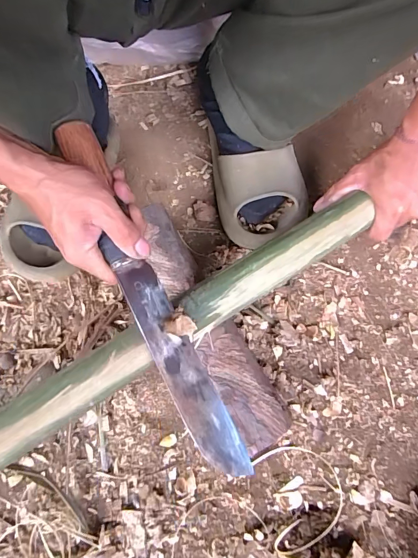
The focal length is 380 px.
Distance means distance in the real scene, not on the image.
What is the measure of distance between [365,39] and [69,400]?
0.353 m

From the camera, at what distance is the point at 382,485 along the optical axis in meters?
0.388

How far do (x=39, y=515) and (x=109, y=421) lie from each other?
10.6 cm

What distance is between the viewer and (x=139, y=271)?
346mm

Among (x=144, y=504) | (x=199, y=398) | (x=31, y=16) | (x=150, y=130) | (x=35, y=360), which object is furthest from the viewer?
(x=150, y=130)

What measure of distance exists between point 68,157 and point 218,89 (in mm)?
179

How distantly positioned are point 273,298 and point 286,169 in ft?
0.510

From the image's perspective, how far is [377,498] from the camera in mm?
385

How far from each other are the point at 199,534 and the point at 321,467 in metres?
0.140

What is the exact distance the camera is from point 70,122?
1.140 ft

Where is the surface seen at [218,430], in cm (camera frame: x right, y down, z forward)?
(0.8, 13.1, 33.3)

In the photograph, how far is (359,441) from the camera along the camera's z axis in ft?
1.325

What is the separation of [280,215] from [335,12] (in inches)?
9.23

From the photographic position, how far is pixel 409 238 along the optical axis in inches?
17.89

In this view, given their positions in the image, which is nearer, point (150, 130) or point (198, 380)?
point (198, 380)

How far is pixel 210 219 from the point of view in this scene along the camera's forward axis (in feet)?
1.578

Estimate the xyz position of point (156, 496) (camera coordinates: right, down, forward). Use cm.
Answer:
(-5.1, 21.4, 37.7)

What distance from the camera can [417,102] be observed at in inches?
14.09

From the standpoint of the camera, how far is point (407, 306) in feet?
1.472

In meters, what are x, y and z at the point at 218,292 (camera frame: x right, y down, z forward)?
(0.009, 0.013, 0.362)

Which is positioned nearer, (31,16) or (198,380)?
(31,16)

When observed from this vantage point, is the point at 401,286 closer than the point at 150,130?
Yes

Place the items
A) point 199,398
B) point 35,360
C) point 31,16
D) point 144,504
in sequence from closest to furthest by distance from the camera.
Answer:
point 31,16 → point 199,398 → point 144,504 → point 35,360
